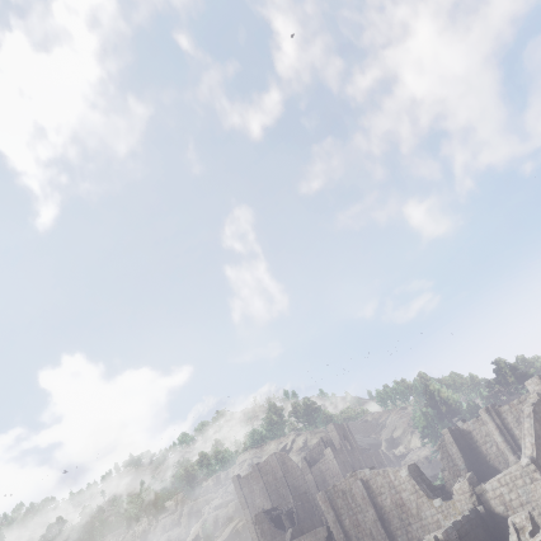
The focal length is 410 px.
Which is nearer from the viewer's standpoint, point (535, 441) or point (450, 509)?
point (535, 441)

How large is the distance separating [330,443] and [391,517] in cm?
4149

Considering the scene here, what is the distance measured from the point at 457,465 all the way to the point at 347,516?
38.3ft

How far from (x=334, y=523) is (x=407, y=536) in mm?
7832

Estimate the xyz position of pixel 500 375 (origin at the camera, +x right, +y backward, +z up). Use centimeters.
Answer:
(4547, -7445, -2130)

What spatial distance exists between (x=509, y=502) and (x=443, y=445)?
44.7ft

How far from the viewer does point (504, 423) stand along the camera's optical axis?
1284 inches

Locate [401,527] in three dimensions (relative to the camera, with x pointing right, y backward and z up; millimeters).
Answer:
(10605, -29359, -20886)

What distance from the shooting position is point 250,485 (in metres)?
66.5

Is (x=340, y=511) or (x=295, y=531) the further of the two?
(x=295, y=531)

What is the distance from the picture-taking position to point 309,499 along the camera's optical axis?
55.8 m

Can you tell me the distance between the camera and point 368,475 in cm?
3241

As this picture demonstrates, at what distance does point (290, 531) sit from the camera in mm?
42022

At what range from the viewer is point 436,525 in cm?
2717

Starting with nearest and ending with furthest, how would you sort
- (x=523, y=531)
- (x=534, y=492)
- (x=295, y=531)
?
(x=523, y=531), (x=534, y=492), (x=295, y=531)

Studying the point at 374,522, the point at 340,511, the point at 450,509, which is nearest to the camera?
the point at 450,509

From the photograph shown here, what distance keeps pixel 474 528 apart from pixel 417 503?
19.1ft

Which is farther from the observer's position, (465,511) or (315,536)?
(315,536)

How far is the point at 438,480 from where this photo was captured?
4596cm

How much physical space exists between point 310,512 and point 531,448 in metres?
39.8

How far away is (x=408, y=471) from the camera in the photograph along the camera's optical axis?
29453 millimetres

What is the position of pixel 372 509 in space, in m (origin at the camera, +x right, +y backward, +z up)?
(8.70, -31.26, -20.49)

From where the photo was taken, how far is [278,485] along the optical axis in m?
63.4
